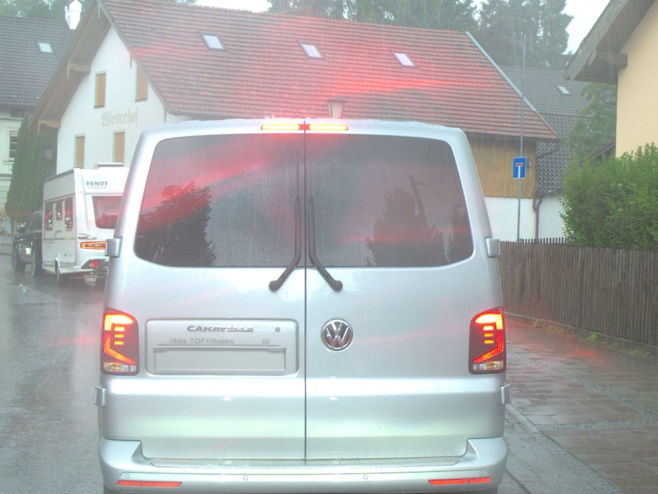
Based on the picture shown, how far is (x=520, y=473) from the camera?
233 inches

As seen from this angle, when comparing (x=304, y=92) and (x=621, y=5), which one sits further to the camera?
(x=304, y=92)

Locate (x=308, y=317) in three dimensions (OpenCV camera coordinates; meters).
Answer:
(-0.09, 0.30, 5.97)

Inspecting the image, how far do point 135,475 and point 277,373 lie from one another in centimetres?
72

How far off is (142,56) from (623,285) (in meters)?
36.7

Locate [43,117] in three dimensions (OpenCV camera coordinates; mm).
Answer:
(-12658, -5673, 62466)

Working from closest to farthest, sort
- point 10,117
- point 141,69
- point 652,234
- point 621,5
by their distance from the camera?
1. point 652,234
2. point 621,5
3. point 141,69
4. point 10,117

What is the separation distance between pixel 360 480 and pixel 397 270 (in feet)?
2.92

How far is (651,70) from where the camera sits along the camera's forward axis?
22388 mm

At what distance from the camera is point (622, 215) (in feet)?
54.2

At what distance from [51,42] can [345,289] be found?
71.6 meters

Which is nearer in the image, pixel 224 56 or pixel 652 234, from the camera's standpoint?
pixel 652 234

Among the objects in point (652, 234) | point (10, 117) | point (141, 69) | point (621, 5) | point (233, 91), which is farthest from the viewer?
point (10, 117)

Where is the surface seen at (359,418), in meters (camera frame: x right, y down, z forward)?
(0.13, 0.72, 5.95)

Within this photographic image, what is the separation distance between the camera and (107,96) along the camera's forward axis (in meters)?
53.4

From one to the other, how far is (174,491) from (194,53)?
4398 cm

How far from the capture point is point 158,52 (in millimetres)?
48199

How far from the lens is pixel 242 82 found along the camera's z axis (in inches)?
1893

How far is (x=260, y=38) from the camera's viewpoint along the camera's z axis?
2023 inches

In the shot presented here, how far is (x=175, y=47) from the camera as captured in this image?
160 ft

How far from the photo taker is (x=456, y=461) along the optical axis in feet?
19.5

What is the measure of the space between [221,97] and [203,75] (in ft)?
4.90

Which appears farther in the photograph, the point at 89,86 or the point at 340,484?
the point at 89,86
